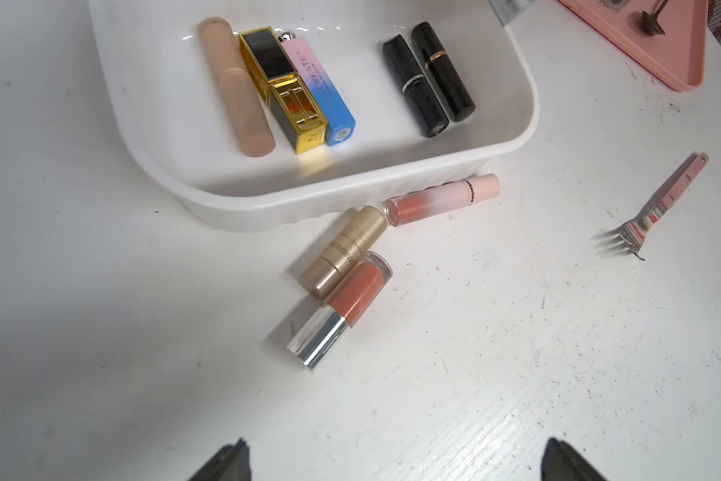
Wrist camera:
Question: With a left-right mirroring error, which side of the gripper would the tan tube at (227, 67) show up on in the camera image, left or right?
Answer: right

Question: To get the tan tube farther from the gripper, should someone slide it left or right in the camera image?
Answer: left

